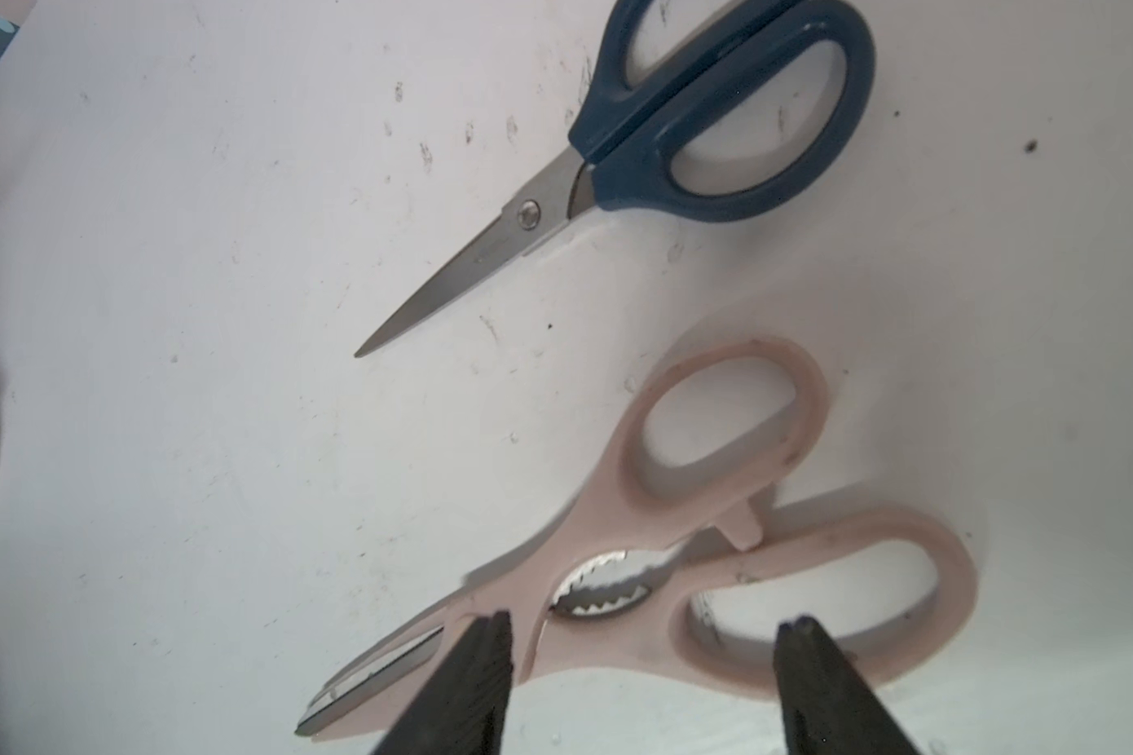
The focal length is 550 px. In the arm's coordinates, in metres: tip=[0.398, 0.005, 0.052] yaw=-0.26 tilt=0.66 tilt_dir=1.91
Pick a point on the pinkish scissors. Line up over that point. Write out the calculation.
Pinkish scissors: pixel (628, 633)
Going straight down, the gripper lands at: (700, 575)
Offset right in the image ≈ -0.019 m
Offset up in the image ≈ -0.017 m
Image right, in the arm's axes = (cos(yaw), sin(yaw)) = (cos(-0.26), sin(-0.26)) = (0.966, -0.257)
Image up, in the arm's axes = (-sin(yaw), cos(yaw)) = (0.257, 0.966)
Move = offset right × image right + offset up × image up = -0.019 × (0.966, -0.257) + (-0.017) × (0.257, 0.966) = (-0.023, -0.012) m
Goal = tip + move = (0.398, 0.005) + (-0.023, -0.012) = (0.375, -0.007) m
Length of the move = √((-0.023)² + (-0.012)²) = 0.026 m
Lined up to begin with (within 0.02 m)? 0.026 ≥ 0.02, so no
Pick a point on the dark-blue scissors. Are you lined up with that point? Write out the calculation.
Dark-blue scissors: pixel (638, 123)
Going straight down, the gripper lands at: (700, 575)
Offset right in the image ≈ -0.014 m
Offset up in the image ≈ 0.102 m
Image right, in the arm's axes = (cos(yaw), sin(yaw)) = (cos(-0.26), sin(-0.26)) = (0.966, -0.257)
Image up, in the arm's axes = (-sin(yaw), cos(yaw)) = (0.257, 0.966)
Move = offset right × image right + offset up × image up = -0.014 × (0.966, -0.257) + 0.102 × (0.257, 0.966) = (0.013, 0.102) m
Goal = tip + move = (0.398, 0.005) + (0.013, 0.102) = (0.411, 0.107) m
Length of the move = √(0.013² + 0.102²) = 0.103 m
Lined up (within 0.02 m)? 0.103 ≥ 0.02, so no
